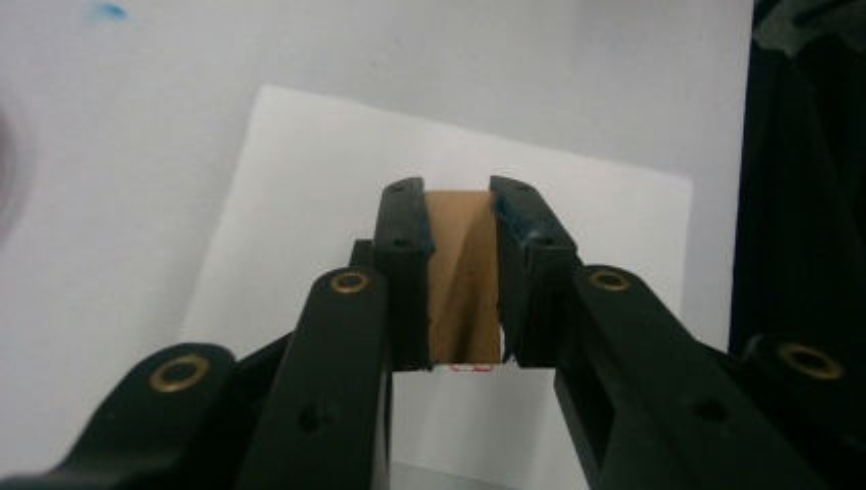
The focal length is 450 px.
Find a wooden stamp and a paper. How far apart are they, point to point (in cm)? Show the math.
Wooden stamp: pixel (464, 276), depth ≈ 10.0 cm
Paper: pixel (307, 162), depth ≈ 14.5 cm
Offset across the image ≈ 5.9 cm
Depth offset = 14.5 - 10.0 = 4.5 cm
Distance = √(offset across the image² + depth offset²) = √(5.9² + 4.5²) = 7.4 cm
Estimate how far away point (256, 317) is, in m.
0.133
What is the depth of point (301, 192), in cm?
14.3
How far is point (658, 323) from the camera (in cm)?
6.7
